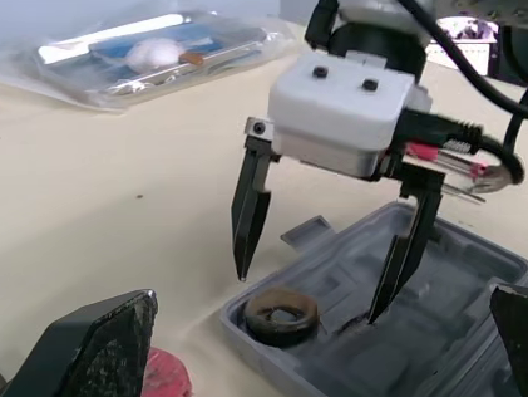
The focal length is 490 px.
1. Want the tool case at column 425, row 371 farther from the image centre? Push it from which side, left or right?
left
2. Panning which way, right or left, would bring the tool case at column 425, row 371 through the centre of the view before it exits?
right
